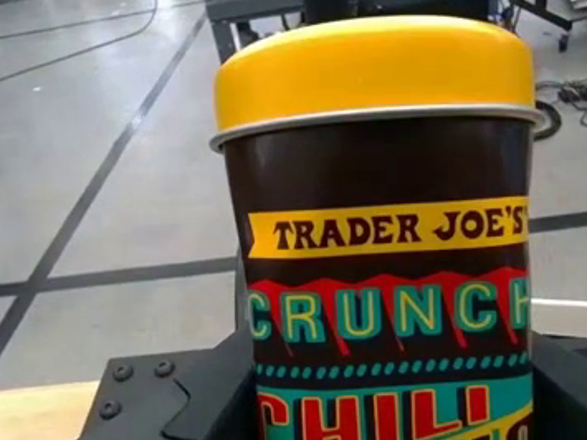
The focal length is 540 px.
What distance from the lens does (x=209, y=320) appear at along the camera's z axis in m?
1.52

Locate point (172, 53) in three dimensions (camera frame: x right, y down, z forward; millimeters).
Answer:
(-796, -1101, 3664)

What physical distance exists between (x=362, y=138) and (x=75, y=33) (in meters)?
4.94

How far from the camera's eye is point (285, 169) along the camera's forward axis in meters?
0.07

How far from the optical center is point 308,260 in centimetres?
6.8

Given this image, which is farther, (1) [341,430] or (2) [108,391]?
(2) [108,391]

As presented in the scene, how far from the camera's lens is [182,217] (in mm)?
2011

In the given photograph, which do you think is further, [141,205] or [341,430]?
[141,205]

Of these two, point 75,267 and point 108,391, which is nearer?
point 108,391

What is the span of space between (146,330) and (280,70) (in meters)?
1.56

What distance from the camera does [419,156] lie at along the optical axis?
66 mm

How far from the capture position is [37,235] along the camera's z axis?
2.10 meters

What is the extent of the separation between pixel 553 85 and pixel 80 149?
2.20m

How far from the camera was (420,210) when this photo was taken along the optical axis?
0.217ft

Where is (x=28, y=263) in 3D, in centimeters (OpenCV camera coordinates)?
(-94.7, 15.9, 196.1)

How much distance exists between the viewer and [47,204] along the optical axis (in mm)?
2308

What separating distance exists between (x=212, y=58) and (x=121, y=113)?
78.2 centimetres

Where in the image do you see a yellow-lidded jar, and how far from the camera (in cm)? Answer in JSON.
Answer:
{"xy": [386, 260], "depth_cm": 6.6}
